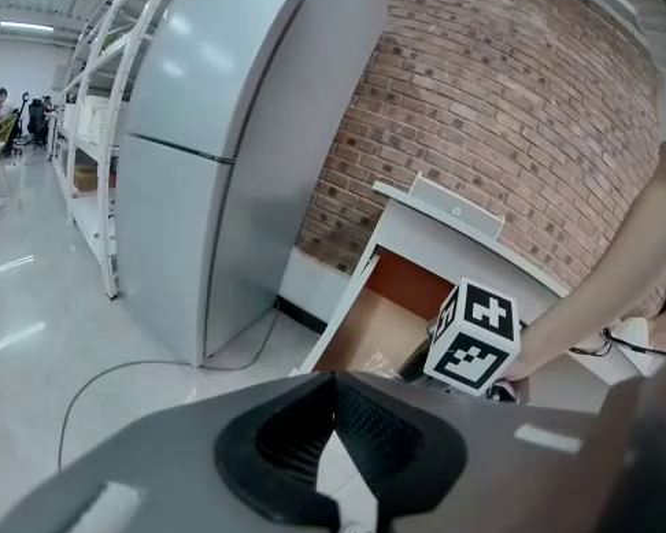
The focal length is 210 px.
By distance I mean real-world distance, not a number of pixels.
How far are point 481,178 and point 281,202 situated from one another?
30.71 inches

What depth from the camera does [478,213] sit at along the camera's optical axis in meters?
0.43

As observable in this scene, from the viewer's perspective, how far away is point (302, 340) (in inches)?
38.66

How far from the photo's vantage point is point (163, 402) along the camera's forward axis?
1.557 feet

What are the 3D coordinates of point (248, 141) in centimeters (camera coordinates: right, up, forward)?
(-18.4, 27.4, 39.5)

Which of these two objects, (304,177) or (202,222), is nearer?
(202,222)

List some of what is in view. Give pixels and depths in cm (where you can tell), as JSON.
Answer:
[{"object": "brick wall", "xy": [518, 104]}, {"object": "drawer", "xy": [372, 324], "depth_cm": 40.8}, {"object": "tall grey cabinet", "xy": [243, 130], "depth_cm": 36.1}]

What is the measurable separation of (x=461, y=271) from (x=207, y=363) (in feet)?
2.77

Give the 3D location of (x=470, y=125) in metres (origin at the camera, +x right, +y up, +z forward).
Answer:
(0.549, 0.571, 0.641)

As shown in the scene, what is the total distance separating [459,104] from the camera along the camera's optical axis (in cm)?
62.9

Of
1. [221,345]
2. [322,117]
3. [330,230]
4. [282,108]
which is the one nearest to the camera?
[282,108]

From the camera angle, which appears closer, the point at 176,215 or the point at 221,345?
the point at 176,215

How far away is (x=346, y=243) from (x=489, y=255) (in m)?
0.69

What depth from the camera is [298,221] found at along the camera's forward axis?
2.876 feet

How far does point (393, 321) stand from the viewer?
1.399 feet

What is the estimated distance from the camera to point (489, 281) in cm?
30.1

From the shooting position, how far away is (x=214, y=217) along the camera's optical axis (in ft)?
1.35

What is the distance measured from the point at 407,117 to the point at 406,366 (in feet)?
2.96
